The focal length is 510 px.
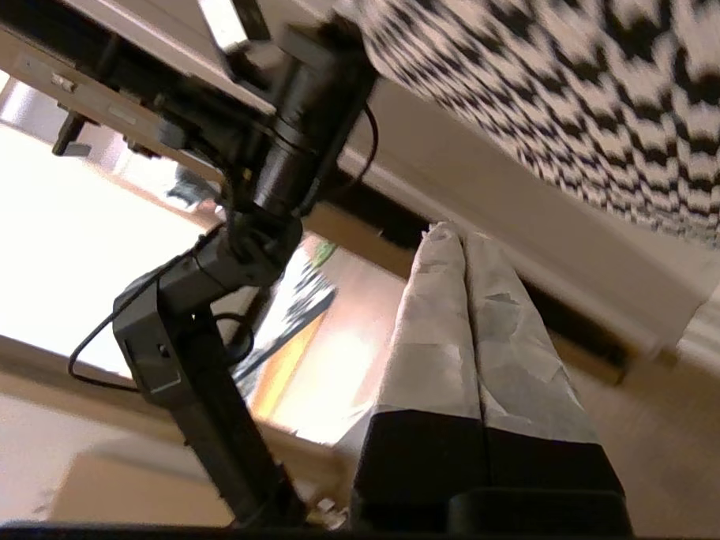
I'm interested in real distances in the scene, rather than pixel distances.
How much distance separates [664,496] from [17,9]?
3.888ft

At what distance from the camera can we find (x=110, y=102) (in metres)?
0.68

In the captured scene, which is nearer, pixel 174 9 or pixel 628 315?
pixel 174 9

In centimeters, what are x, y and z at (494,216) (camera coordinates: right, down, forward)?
(18.8, -7.5, 69.3)

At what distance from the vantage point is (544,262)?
0.75 meters

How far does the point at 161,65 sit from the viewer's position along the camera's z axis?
712mm

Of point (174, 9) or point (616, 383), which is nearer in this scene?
point (174, 9)

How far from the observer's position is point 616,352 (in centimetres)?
100.3

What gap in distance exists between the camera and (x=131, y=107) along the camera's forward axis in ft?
2.26

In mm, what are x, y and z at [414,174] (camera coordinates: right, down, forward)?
(71, -124, 654)

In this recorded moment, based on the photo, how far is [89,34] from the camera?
0.68 metres

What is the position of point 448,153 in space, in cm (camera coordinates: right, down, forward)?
(11.5, -15.1, 64.8)

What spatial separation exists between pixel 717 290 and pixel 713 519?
1.210 feet

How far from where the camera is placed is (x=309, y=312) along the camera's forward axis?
2800 mm

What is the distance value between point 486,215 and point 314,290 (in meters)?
2.27

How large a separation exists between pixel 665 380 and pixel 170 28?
3.230 ft

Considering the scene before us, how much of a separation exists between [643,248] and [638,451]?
0.41m

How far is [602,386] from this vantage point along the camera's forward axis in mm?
1030

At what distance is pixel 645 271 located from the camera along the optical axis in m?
0.78

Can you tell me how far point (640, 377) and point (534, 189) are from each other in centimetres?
52.9
